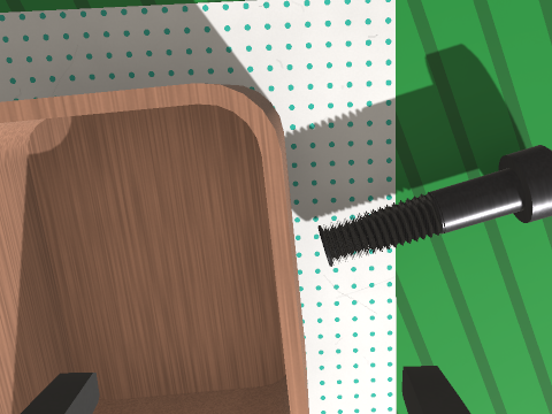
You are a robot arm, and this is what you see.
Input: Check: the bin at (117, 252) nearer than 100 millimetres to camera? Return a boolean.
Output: False
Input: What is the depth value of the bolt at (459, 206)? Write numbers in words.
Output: Two hundred seven millimetres
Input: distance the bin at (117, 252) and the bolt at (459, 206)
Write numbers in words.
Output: One hundred fifty-six millimetres
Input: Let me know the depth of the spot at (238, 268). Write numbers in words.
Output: Two hundred thirty-nine millimetres
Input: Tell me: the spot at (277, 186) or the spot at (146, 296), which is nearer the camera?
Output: The spot at (277, 186)
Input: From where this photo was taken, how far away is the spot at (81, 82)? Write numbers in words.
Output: Two hundred twenty-four millimetres
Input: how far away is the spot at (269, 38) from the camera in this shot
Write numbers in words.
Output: Two hundred seventeen millimetres
